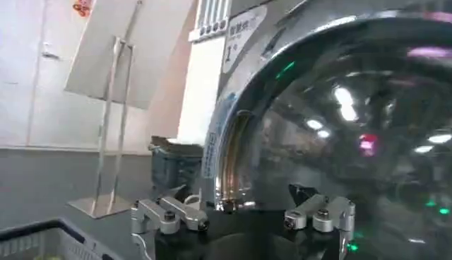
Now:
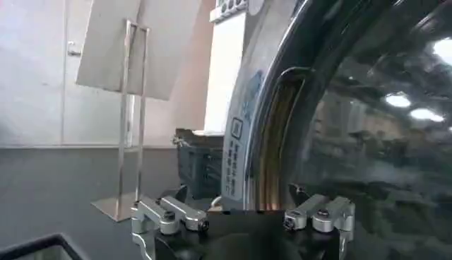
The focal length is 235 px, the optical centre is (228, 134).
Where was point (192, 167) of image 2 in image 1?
[166, 171]
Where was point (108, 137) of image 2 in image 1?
[78, 140]
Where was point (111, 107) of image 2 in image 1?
[83, 111]
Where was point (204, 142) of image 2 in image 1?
[177, 149]
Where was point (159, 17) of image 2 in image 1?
[145, 37]
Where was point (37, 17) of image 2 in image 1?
[12, 15]
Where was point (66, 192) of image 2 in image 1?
[38, 192]
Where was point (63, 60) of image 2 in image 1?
[36, 60]
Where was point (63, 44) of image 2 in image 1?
[37, 44]
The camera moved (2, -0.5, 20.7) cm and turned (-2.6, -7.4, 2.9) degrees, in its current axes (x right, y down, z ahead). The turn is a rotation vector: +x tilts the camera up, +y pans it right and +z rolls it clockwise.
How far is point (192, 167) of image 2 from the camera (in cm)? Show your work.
In image 1: (166, 171)
Lens distortion: small
With the camera's turn undone = (166, 171) rotated by (2.6, 7.4, -2.9) degrees = (199, 162)
Shift in x = 199 - 192 = 7 px, too small to triangulate
Depth by eye ≈ 152.3 cm
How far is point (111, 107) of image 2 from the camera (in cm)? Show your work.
In image 1: (83, 111)
Lens distortion: small
With the camera's turn undone = (83, 111) rotated by (2.6, 7.4, -2.9) degrees = (120, 108)
Shift in x = 120 - 111 = 9 px, too small to triangulate
Depth by eye ≈ 298.2 cm
